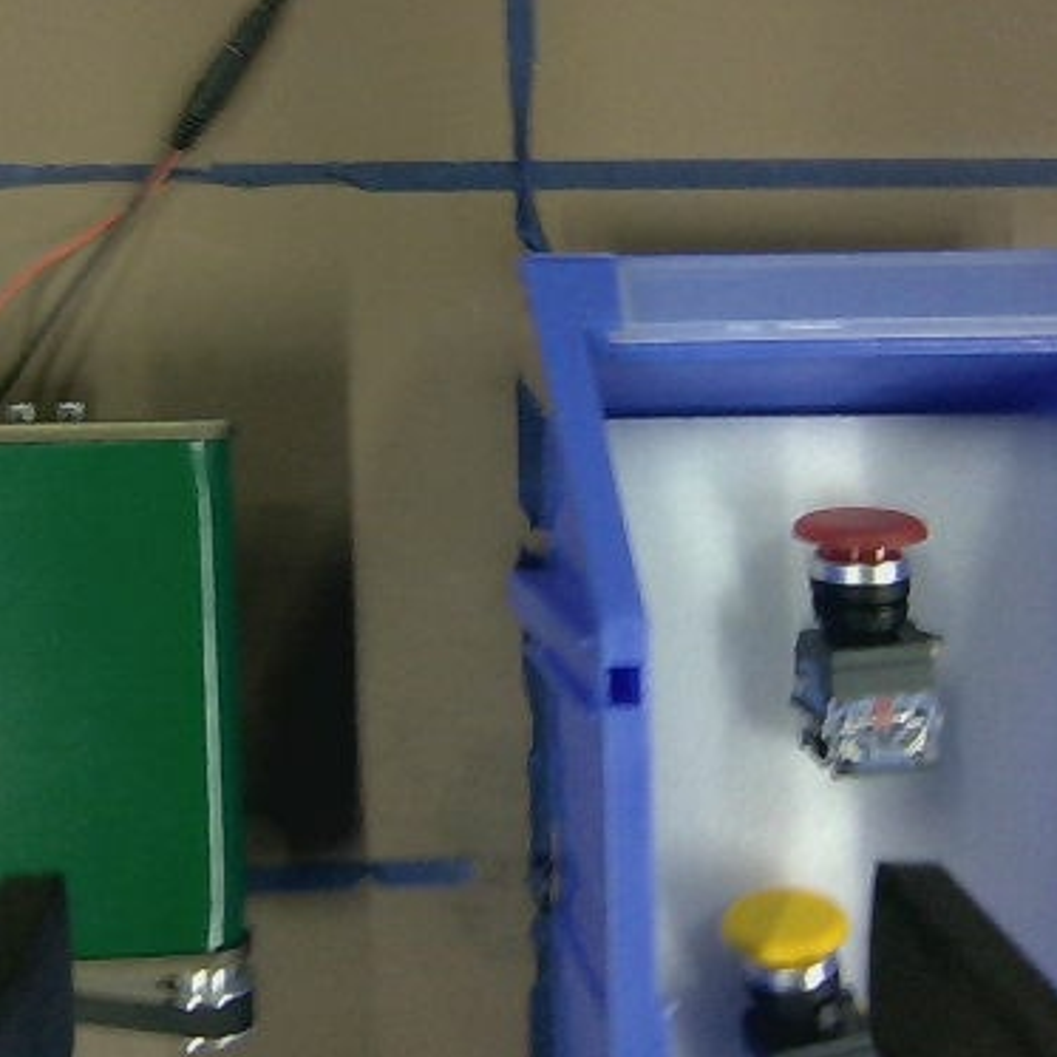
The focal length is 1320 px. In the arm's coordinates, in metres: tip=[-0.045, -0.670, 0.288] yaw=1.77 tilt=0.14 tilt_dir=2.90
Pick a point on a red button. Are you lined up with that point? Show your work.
Red button: pixel (854, 531)
Going straight down, the gripper lands at: (357, 606)
Offset right in the picture ~ 0.148 m
Offset up in the picture ~ 0.025 m
Picture right, in the arm's axes = (cos(yaw), sin(yaw)) = (cos(1.77), sin(1.77)) = (-0.198, 0.980)
Picture up, in the arm's axes = (-sin(yaw), cos(yaw)) = (-0.980, -0.198)
Move = offset right * picture right + offset up * picture up = 0.148 * (-0.198, 0.980) + 0.025 * (-0.980, -0.198) = (-0.054, 0.140) m
New position = tip + move = (-0.045, -0.670) + (-0.054, 0.140) = (-0.099, -0.530) m
Distance to move = sqrt((-0.054)**2 + 0.140**2) = 0.150 m
Lined up (within 0.02 m)? 0.150 >= 0.02, so no
